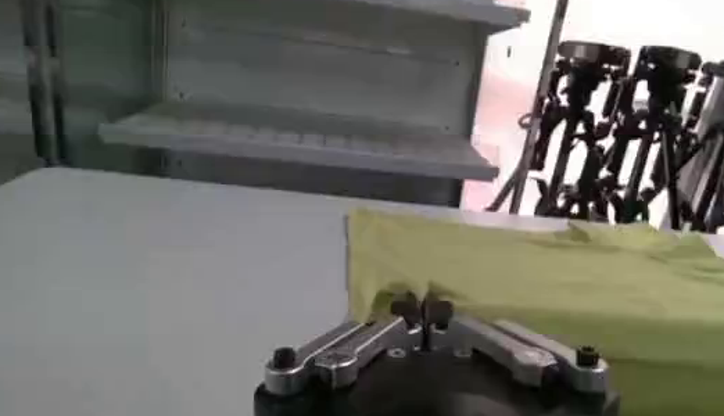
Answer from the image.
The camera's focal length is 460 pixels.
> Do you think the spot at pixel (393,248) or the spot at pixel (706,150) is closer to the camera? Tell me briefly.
Should be the spot at pixel (393,248).
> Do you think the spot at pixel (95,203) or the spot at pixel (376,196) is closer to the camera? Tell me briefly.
Should be the spot at pixel (95,203).
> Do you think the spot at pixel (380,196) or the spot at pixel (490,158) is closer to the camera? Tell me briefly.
Should be the spot at pixel (490,158).
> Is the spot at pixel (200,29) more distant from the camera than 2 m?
Nope
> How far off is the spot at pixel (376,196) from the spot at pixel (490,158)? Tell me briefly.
They're about 0.42 m apart.
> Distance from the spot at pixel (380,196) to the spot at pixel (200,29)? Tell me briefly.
Straight line: 0.70 m.
